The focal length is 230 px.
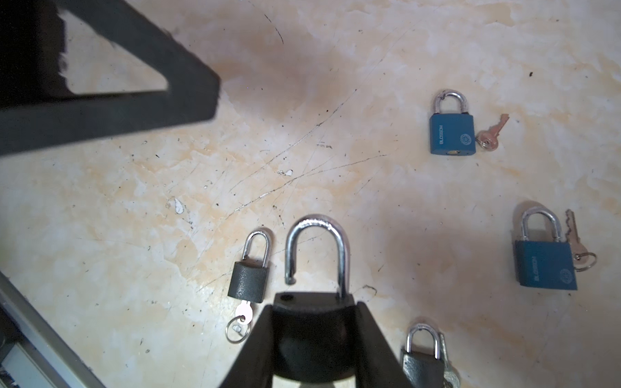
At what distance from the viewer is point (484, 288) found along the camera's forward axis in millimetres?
199

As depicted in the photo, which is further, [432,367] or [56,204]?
[56,204]

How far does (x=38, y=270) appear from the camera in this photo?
0.24m

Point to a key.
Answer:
[243, 313]

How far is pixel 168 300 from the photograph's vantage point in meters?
0.22

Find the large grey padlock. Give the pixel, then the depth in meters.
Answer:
[313, 329], 0.084 meters

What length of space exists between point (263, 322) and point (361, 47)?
0.27 metres

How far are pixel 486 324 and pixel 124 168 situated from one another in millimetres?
378

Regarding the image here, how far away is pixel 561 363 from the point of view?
18.4cm

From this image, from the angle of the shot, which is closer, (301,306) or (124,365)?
(301,306)

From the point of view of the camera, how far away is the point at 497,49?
0.781 feet

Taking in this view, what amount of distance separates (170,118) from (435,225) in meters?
0.22

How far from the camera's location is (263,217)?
0.750 ft

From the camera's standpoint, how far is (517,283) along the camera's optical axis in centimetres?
19.7

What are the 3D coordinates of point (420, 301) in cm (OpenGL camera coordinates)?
(9.5, -8.6, -20.1)

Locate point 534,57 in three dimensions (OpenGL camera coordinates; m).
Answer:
(0.229, 0.131, -0.233)

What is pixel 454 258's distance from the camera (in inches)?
8.08

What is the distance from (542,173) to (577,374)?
5.96 inches

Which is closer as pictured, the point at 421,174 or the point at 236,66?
the point at 421,174
